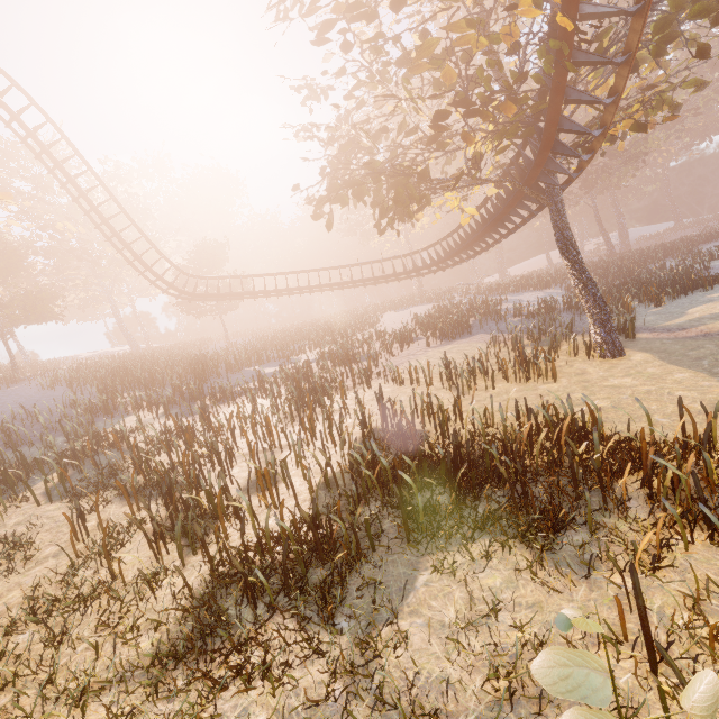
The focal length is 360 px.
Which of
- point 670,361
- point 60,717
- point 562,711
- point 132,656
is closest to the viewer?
point 562,711

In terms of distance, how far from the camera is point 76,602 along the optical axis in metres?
5.99

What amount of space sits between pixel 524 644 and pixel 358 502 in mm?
3737

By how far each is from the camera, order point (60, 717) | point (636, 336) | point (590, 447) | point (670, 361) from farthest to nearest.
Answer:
1. point (636, 336)
2. point (670, 361)
3. point (590, 447)
4. point (60, 717)

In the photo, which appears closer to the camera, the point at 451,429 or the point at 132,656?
the point at 132,656

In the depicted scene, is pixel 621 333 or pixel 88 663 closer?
pixel 88 663

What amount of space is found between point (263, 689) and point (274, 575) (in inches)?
67.1

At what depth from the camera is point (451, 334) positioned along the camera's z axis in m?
22.2

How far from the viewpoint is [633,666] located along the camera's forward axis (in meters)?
3.90

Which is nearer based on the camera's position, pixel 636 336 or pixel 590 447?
pixel 590 447

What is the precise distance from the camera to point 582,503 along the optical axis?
6.37 meters

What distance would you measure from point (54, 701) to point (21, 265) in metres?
41.0

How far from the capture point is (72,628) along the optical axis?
5.74m

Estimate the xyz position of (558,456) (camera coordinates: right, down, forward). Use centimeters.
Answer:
(400, 195, 720)

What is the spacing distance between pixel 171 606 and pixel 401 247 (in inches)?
2943

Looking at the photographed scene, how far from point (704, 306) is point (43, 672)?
2441 centimetres

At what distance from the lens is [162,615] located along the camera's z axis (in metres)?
5.37

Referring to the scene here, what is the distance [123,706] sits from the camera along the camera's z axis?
4.39 m

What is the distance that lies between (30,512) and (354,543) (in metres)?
9.83

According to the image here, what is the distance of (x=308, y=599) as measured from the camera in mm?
5492

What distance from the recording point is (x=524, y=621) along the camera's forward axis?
15.3ft

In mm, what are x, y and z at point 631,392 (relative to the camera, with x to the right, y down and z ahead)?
(7466, 908, 9852)

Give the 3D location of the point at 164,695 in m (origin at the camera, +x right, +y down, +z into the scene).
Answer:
(-2.41, 4.15, 4.44)
